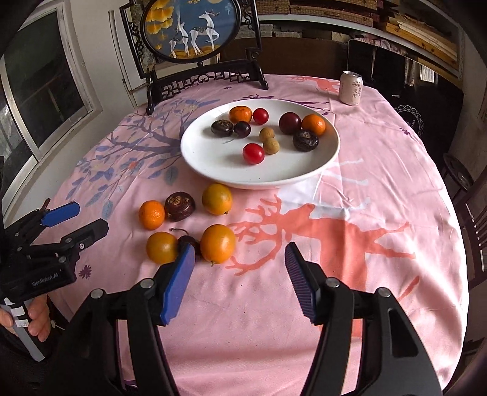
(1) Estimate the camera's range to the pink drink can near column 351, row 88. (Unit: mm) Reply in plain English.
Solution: The z-distance from the camera to the pink drink can near column 351, row 88 is 364 millimetres.
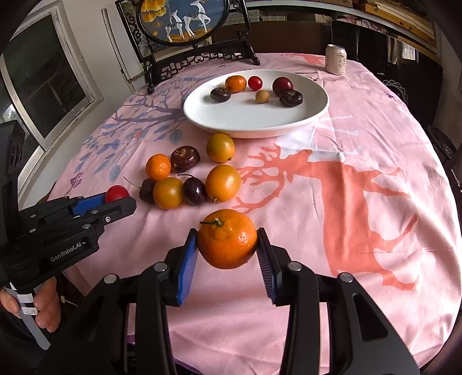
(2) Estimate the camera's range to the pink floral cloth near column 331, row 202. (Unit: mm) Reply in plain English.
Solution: The z-distance from the camera to the pink floral cloth near column 331, row 202 is 167 millimetres.
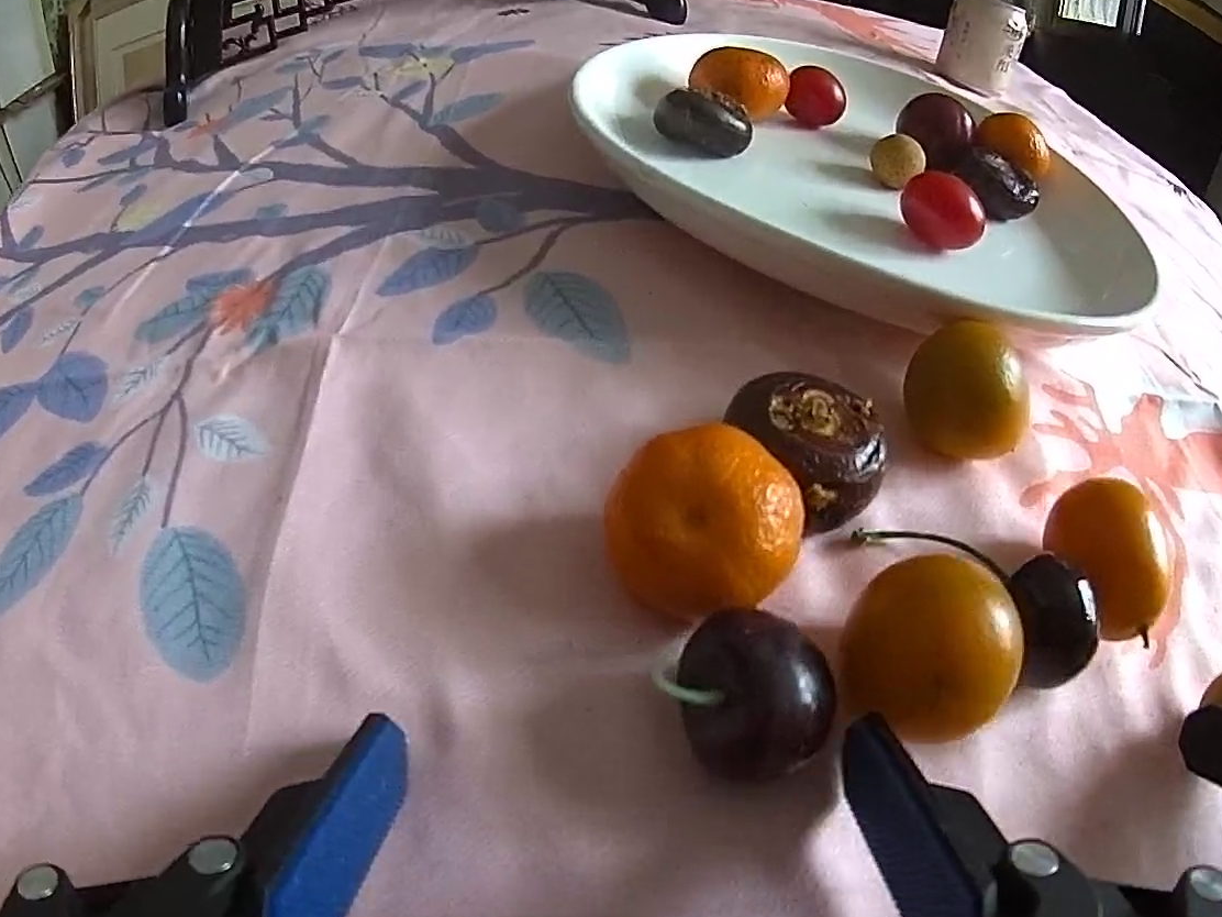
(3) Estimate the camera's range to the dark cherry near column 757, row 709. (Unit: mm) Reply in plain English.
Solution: The z-distance from the camera to the dark cherry near column 757, row 709 is 107 millimetres.
